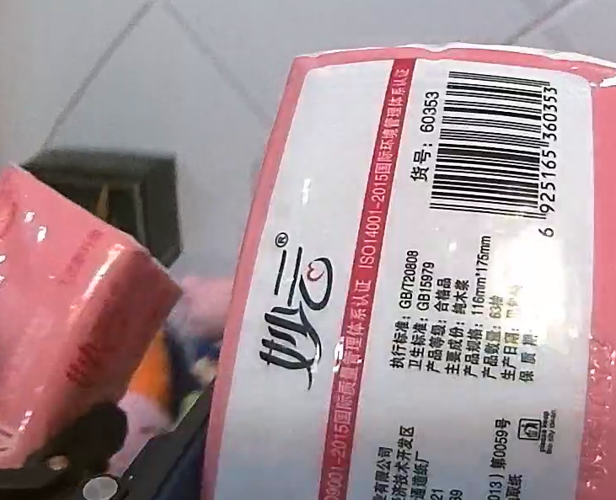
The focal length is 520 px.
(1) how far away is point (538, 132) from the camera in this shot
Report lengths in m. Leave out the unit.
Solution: 0.086
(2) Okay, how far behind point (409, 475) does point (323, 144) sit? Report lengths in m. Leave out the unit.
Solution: 0.023
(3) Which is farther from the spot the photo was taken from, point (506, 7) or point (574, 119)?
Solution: point (506, 7)
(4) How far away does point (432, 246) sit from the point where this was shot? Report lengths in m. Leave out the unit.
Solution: 0.086
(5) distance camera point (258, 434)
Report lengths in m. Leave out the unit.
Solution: 0.087
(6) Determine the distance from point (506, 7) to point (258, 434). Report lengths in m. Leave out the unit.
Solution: 0.709
